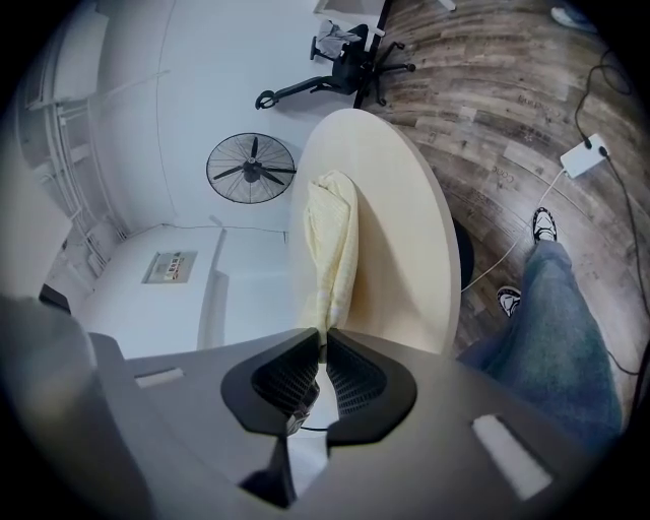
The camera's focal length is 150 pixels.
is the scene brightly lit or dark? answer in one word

bright

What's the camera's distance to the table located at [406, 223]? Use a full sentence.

Seen from the camera, the table located at [406, 223] lies at a depth of 15.4 cm.

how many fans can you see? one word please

one

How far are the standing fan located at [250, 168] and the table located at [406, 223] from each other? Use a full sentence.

The direct distance between the standing fan located at [250, 168] and the table located at [406, 223] works out to 143.4 cm.

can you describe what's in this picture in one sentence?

a gripper with black fingers holds a pale yellow cloth over a light wooden table, with a fan, an office chair and a person in jeans nearby.

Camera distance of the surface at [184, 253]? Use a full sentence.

The range from the camera to the surface at [184, 253] is 130.0 cm.

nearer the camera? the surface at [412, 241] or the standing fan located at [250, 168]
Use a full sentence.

Depth-wise, of the surface at [412, 241] and the standing fan located at [250, 168], the nearer is the surface at [412, 241].

